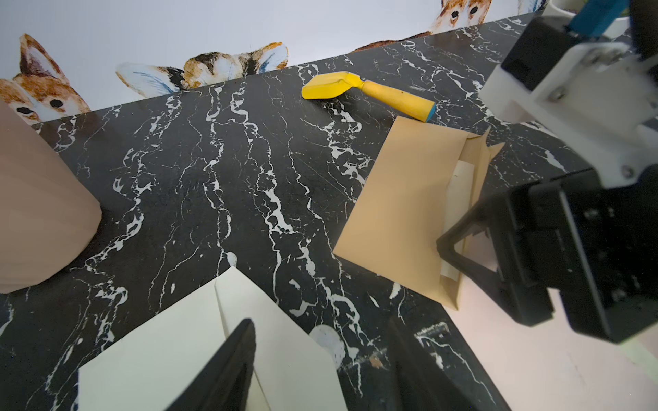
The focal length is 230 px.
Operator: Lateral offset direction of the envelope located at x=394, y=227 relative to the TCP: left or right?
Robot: right
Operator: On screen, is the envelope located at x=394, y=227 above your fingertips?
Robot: yes
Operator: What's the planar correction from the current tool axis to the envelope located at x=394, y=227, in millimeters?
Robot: 70mm right, then 35mm down
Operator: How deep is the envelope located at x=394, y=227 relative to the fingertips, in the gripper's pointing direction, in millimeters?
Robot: 127mm
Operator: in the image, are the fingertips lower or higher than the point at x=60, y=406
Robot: higher
